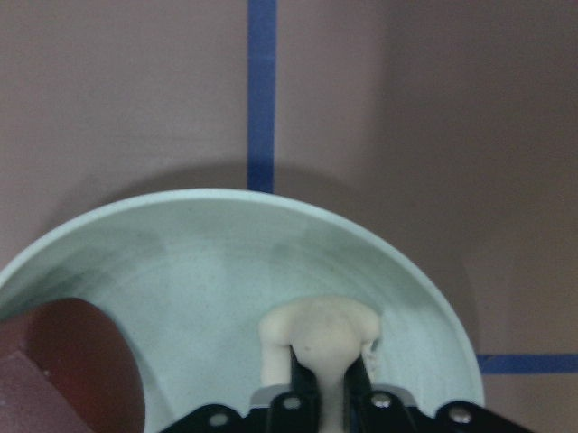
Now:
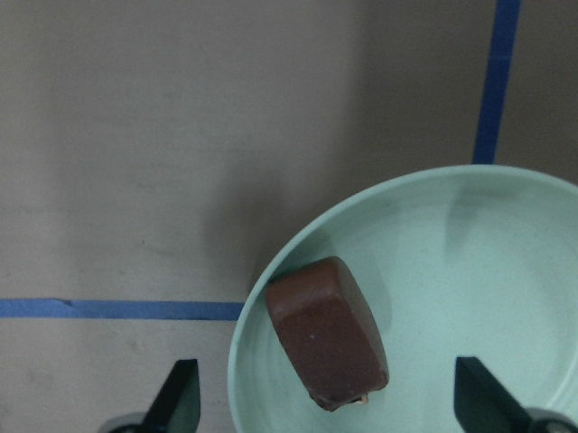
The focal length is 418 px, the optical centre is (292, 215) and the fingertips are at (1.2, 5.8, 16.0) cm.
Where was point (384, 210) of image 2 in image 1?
[138, 240]
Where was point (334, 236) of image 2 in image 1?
[80, 272]
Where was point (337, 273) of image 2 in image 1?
[38, 323]
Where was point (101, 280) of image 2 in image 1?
out of view
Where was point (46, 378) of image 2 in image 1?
out of view
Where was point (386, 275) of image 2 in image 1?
[159, 317]
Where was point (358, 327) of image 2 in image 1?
[55, 391]
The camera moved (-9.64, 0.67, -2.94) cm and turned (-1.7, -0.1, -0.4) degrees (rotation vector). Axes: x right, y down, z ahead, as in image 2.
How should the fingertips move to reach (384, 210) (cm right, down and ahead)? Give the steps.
In image 1: (138, 240)
Lens distortion: small
With the camera's turn undone = (138, 240) rotated by (1.7, 0.1, 0.4) degrees = (139, 226)
Shift in x = 139 − 384 = -245 px
Pixels from centre = 139 − 292 = -153 px
Depth = (focal length × move right − pixels from centre × move ahead) ÷ shift = (418 × (-9.64) − (-153) × (-2.94)) ÷ (-245) = (-4029.52 − 449.82) ÷ (-245) = -4479.34 ÷ (-245) = 18.3 cm
Right of the camera = (x − centre x) × depth ÷ focal length = (384 − 292) × 18.3 ÷ 418 = 4.0 cm
Down from the camera = (y − centre y) × depth ÷ focal length = (210 − 215) × 18.3 ÷ 418 = -0.2 cm
From the fingertips = (right, down, depth) − fingertips = (4.0, -0.2, 18.3) − (1.2, 5.8, 16.0) = (2.8, -6.0, 2.3) cm
If I closed now, would that point be between the fingertips? no
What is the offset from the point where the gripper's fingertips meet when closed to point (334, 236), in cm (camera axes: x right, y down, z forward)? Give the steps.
In image 1: (80, 272)
Lens distortion: small
With the camera's turn undone = (80, 272) rotated by (1.7, 0.1, 0.4) degrees = (81, 258)
Shift in x = 81 − 334 = -253 px
Pixels from centre = 81 − 292 = -211 px
Depth = (focal length × move right − pixels from centre × move ahead) ÷ shift = (418 × (-9.64) − (-211) × (-2.94)) ÷ (-253) = (-4029.52 − 620.34) ÷ (-253) = -4649.86 ÷ (-253) = 18.4 cm
Right of the camera = (x − centre x) × depth ÷ focal length = (334 − 292) × 18.4 ÷ 418 = 1.8 cm
Down from the camera = (y − centre y) × depth ÷ focal length = (236 − 215) × 18.4 ÷ 418 = 0.9 cm
From the fingertips = (right, down, depth) − fingertips = (1.8, 0.9, 18.4) − (1.2, 5.8, 16.0) = (0.6, -4.9, 2.4) cm
If I closed now, would that point be between the fingertips? no
